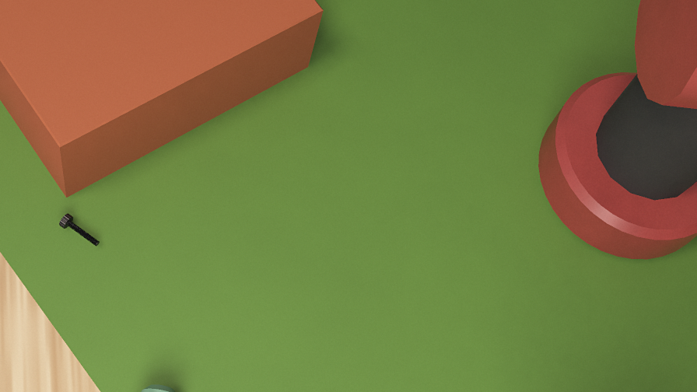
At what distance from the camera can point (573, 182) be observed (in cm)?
56.3

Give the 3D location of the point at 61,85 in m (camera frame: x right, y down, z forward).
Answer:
(-0.133, -0.051, 0.509)

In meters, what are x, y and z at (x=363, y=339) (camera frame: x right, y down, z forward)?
(0.007, 0.071, 0.543)

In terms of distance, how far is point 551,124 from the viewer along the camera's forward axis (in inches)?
23.45

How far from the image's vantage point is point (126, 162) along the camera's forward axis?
0.56 metres

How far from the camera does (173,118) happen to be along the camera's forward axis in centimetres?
54.8

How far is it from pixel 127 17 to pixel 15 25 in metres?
0.05

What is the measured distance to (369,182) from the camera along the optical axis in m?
0.58

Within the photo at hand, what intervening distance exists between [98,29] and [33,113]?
0.05 metres

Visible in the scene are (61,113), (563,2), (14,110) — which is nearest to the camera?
(61,113)

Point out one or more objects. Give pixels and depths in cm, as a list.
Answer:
- bolt [69, 223]: 53.6 cm

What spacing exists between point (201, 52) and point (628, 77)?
231 mm

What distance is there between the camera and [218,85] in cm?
54.9

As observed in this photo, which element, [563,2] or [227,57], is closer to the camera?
[227,57]

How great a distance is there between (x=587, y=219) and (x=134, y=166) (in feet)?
0.77

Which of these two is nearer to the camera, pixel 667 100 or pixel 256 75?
pixel 667 100

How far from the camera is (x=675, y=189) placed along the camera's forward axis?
1.824ft

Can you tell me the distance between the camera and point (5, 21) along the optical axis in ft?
1.70
